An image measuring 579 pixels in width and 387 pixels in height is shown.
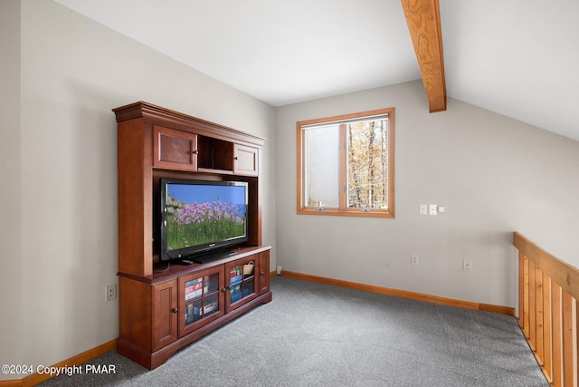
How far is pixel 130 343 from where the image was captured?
2.10 metres

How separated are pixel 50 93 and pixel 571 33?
3066mm

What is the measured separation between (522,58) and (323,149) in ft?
7.71

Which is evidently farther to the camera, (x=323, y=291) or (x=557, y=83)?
(x=323, y=291)

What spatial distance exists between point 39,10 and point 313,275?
368cm

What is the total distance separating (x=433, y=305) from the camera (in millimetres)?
3027

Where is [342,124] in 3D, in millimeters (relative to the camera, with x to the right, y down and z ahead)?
(711, -923, 3709)

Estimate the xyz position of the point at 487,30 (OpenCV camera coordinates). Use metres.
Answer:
(1.22, -1.00, 1.70)

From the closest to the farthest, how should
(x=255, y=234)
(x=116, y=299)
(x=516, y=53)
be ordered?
(x=516, y=53) < (x=116, y=299) < (x=255, y=234)

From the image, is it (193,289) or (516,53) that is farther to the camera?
(193,289)

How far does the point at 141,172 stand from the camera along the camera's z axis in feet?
6.64

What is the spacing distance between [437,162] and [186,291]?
9.45 feet

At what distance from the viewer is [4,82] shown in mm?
1718

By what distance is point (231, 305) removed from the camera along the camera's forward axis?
8.71 ft

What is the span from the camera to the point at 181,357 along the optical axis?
2096 millimetres

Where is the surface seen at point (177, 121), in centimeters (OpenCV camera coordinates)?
(-90, -58, 223)

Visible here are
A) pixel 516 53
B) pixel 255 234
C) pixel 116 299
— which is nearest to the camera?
pixel 516 53

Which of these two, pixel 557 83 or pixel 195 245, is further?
pixel 195 245

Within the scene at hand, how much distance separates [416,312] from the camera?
113 inches

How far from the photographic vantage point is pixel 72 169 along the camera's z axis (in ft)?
6.53

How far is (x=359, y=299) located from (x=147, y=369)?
220cm

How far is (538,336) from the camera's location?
7.02 ft

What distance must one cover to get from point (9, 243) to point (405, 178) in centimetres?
353
